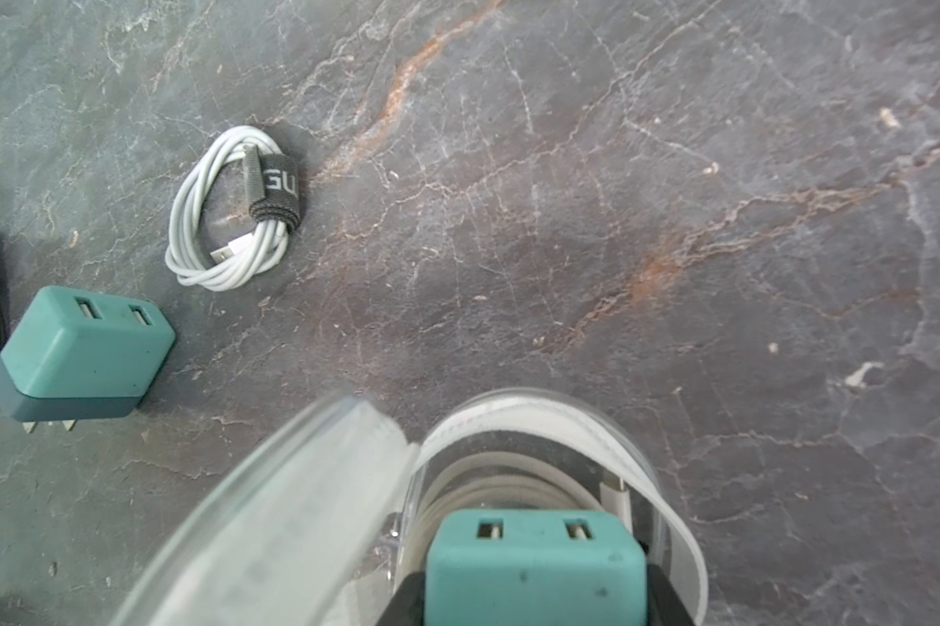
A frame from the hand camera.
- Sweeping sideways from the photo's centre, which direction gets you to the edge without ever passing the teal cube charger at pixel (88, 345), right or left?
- Right
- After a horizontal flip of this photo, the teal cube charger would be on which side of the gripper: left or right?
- Right
